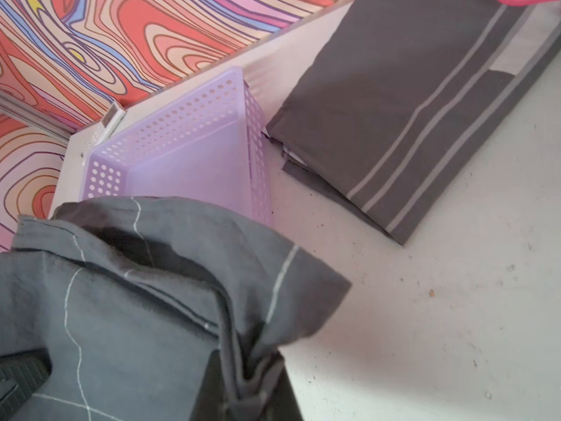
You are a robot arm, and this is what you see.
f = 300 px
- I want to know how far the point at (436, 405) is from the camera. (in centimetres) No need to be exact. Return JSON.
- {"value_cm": 27}
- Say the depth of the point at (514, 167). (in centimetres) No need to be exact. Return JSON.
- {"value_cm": 30}
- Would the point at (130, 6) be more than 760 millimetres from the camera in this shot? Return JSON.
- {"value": false}
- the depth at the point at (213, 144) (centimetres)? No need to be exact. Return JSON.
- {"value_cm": 48}
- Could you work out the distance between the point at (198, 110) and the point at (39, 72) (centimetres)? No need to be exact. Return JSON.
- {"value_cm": 45}
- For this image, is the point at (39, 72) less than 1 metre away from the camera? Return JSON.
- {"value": true}
